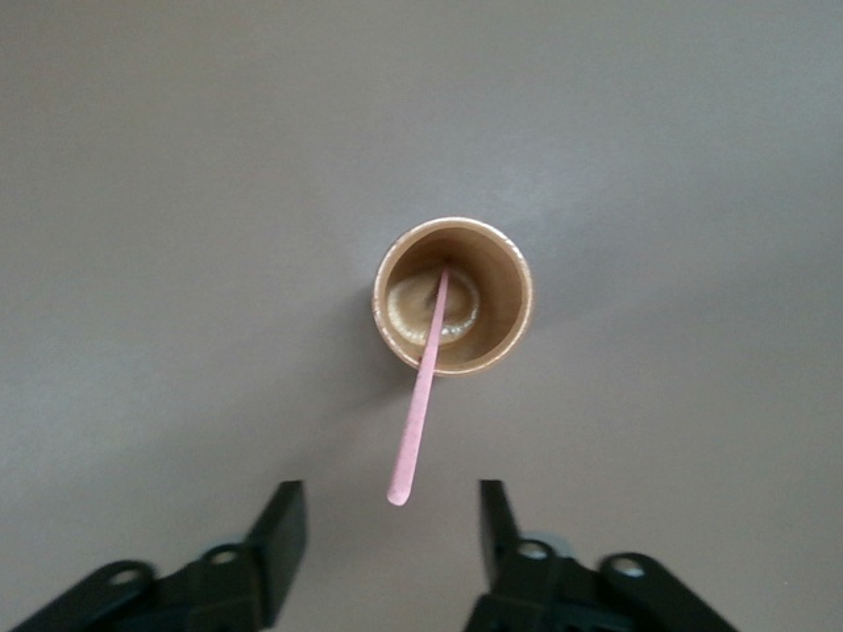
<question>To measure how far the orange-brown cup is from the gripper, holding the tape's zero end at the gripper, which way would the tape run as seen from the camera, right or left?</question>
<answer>right</answer>
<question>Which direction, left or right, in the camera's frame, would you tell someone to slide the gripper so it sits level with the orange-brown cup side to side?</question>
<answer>right</answer>
